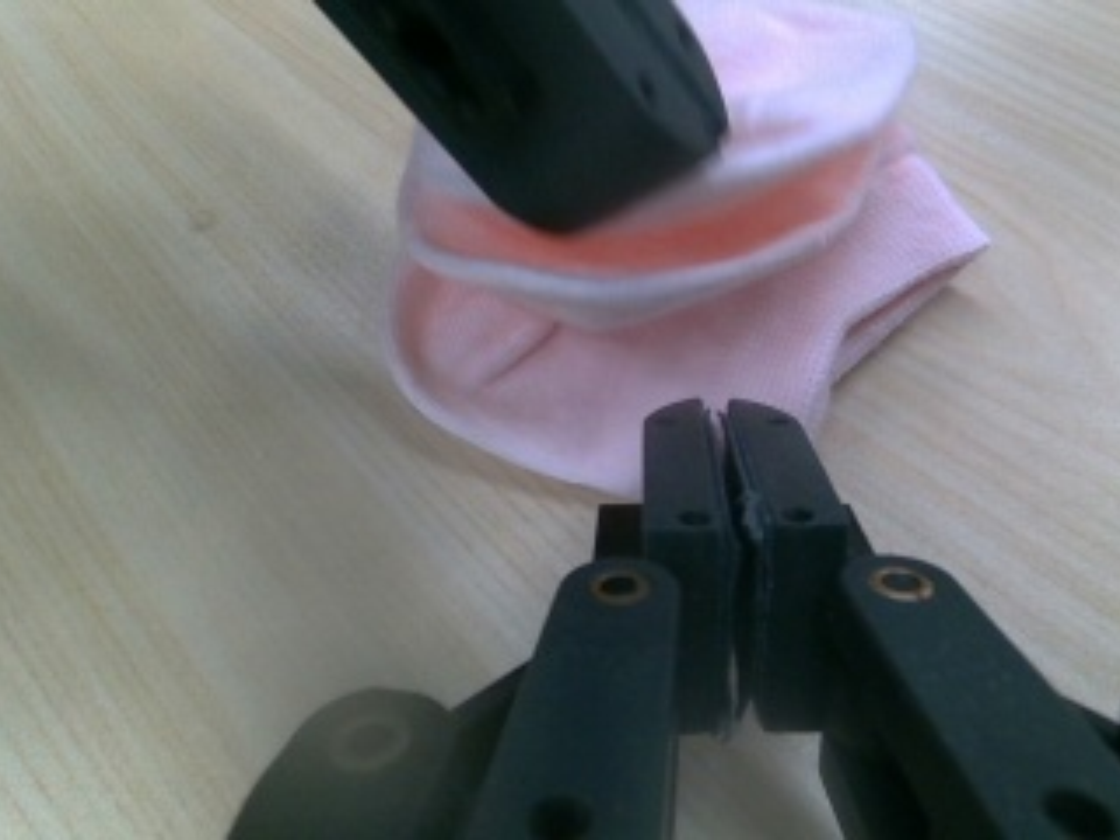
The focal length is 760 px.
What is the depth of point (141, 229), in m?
0.150
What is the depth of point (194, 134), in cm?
16.6
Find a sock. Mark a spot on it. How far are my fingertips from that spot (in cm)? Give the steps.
Where the fingertips would meet: at (709, 478), depth: about 11.2 cm
Sock: at (610, 383), depth: about 11.3 cm
Ahead = object depth - fingertip depth = 11.3 - 11.2 = 0.1 cm
Right of the fingertips: about -1.5 cm
Down from the fingertips: about -1.4 cm
Total distance = sqrt(ahead^2 + right^2 + down^2) = sqrt(0.1^2 + (-1.5)^2 + (-1.4)^2) = 2.1 cm
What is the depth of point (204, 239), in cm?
14.8
